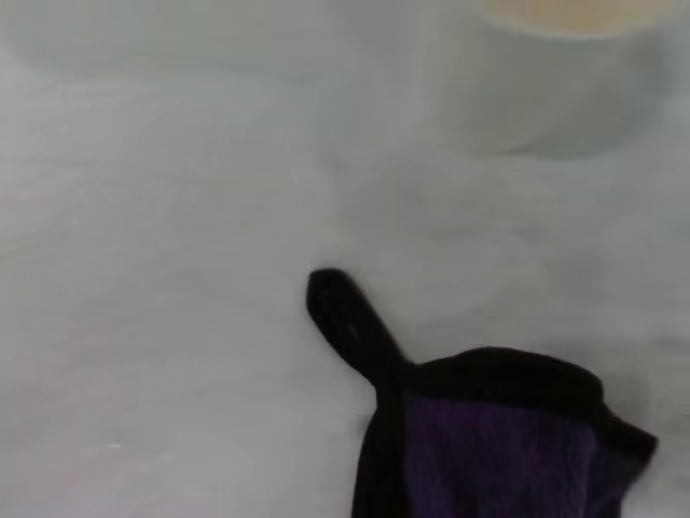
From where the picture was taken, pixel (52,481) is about 7.5 inches away.
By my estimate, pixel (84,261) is 7.9 inches from the camera.
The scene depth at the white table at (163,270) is 7.9 inches.
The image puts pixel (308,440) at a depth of 7.7 inches.
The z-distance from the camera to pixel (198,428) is 7.6 inches.
